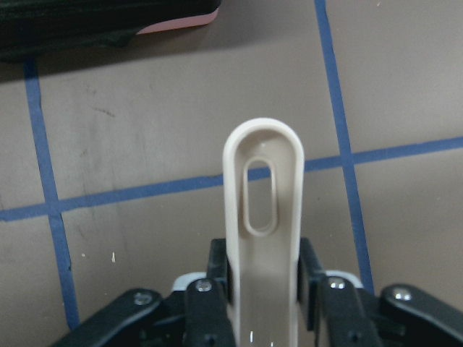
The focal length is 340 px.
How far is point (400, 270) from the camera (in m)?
0.281
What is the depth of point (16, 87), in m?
0.265
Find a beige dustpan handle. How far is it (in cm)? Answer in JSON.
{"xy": [262, 254], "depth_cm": 15.5}
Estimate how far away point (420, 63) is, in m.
0.285
